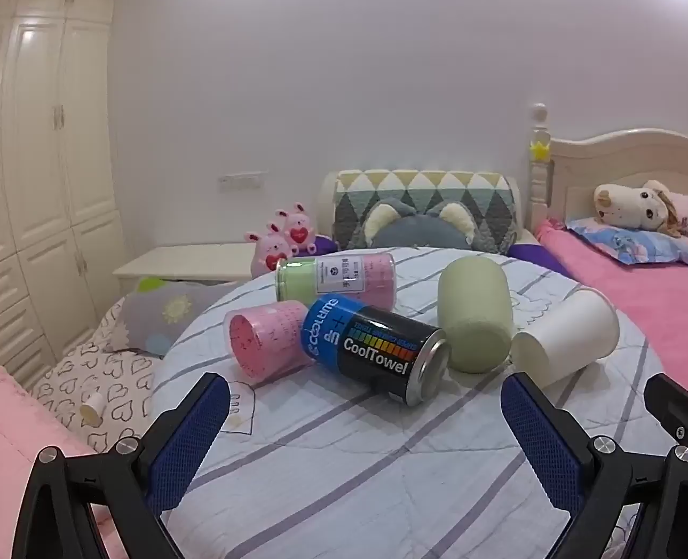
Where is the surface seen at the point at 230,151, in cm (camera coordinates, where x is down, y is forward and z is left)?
(-58.7, 138.2, 52.9)

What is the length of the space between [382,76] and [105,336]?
154.8 centimetres

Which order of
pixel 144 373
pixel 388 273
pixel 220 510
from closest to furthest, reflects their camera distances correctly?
pixel 220 510
pixel 388 273
pixel 144 373

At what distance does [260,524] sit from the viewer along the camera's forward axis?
0.15m

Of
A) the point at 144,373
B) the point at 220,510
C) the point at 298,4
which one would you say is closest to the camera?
the point at 220,510

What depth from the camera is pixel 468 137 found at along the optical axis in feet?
3.73

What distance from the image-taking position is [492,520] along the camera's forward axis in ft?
0.45

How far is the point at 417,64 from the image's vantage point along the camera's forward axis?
105.9cm

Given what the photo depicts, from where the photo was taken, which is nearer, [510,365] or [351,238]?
[510,365]

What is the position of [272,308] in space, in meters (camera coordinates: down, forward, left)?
(0.025, 0.281, 0.062)

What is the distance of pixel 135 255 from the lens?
176.7 centimetres

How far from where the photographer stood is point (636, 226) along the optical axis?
85.8 centimetres

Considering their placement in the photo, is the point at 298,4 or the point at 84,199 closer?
the point at 298,4

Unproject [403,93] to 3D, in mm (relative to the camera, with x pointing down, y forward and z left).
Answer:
(-726, 1122, -224)

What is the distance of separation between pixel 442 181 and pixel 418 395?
105.6 cm

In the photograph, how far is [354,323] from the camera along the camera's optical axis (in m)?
0.25

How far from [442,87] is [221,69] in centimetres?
98.5

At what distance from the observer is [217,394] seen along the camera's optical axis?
0.10 m

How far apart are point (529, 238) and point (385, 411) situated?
41.99 inches

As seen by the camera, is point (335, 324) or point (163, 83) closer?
point (335, 324)

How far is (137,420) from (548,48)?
1920 mm

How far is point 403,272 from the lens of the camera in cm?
47.9

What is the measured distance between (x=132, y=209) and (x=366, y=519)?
2.04m
